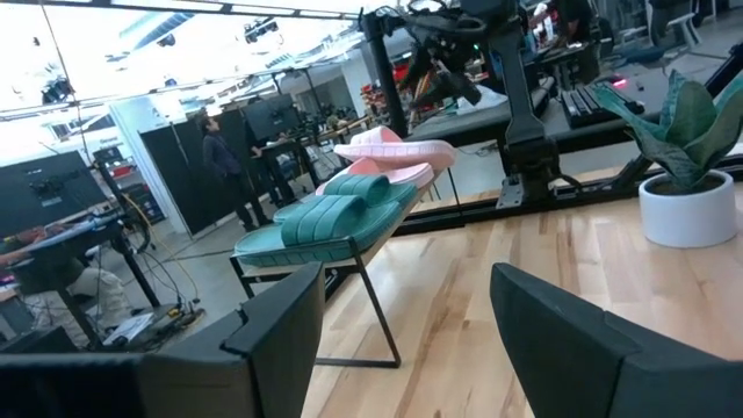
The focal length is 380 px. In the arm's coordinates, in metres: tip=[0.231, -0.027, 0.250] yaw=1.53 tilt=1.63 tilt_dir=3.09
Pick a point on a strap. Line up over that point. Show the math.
Strap: at (323, 218)
Going straight down, the gripper lands: below the picture
Offset right in the picture ≈ -0.097 m
Offset up in the picture ≈ 0.340 m
Picture right, in the arm's axes = (cos(yaw), sin(yaw)) = (cos(1.53), sin(1.53)) = (0.041, 0.999)
Picture up, in the arm's axes = (-sin(yaw), cos(yaw)) = (-0.999, 0.041)
Move = offset right · picture right + offset up · picture up = -0.097 · (0.041, 0.999) + 0.340 · (-0.999, 0.041) = (-0.344, -0.083) m
New position = tip + move = (0.231, -0.027) + (-0.344, -0.083) = (-0.113, -0.110) m
Distance to move = √((-0.344)² + (-0.083)²) = 0.354 m
Lined up before the move (within 0.02 m)? 0.354 ≥ 0.02, so no
